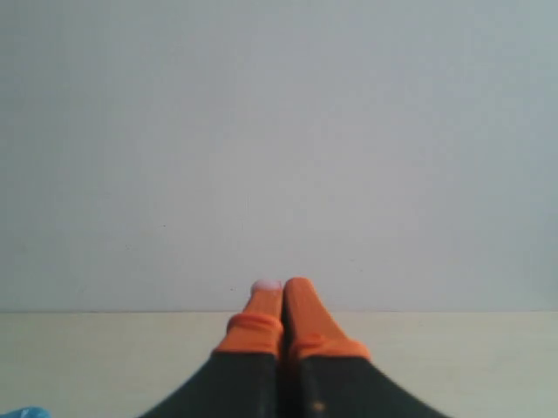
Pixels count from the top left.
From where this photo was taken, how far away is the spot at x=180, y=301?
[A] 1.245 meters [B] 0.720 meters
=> [B] 0.720 meters
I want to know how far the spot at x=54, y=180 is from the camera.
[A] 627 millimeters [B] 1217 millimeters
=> [A] 627 millimeters
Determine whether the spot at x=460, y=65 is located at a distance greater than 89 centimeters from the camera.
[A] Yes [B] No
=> [B] No
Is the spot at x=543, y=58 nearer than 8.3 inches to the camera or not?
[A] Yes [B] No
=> [B] No
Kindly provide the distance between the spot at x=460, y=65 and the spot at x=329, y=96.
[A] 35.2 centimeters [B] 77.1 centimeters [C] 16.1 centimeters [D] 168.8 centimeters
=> [C] 16.1 centimeters
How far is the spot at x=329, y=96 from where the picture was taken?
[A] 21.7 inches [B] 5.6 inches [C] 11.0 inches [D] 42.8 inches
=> [A] 21.7 inches
